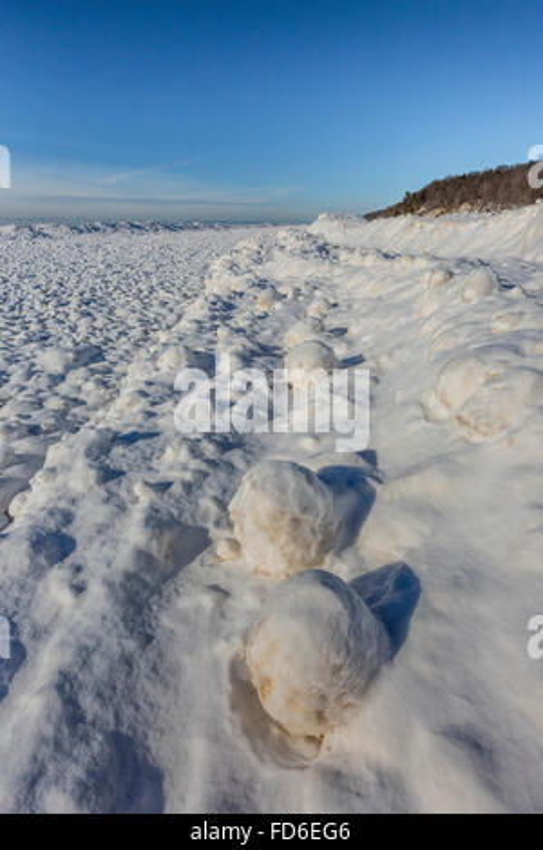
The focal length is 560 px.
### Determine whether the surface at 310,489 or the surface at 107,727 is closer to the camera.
the surface at 107,727

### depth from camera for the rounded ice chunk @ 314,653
1.60m

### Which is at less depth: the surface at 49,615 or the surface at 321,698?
the surface at 321,698

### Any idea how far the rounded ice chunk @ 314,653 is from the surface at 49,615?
1.07m

